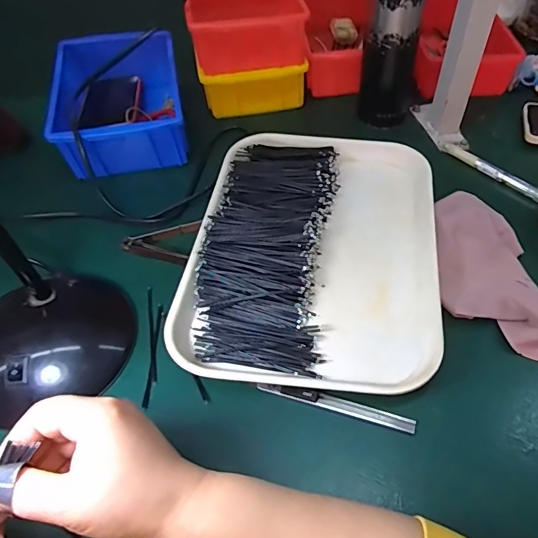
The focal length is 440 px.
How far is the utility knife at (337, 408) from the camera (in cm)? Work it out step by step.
Edge pixels: (263, 384), (415, 429)
Real span parallel to the image plane ~ 12.5 cm
Span in pixels = sqrt((415 - 263)**2 + (429 - 384)**2) = 159 px
Depth = focal length * real span / span in pixels = 440 * 12.5 / 159 = 34.6 cm
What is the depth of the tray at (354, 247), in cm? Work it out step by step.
Edge pixels: (163, 334), (444, 334)
Real span parallel to the image plane ~ 27.5 cm
Span in pixels = 444 - 163 = 281 px
Depth = focal length * real span / span in pixels = 440 * 27.5 / 281 = 43.1 cm
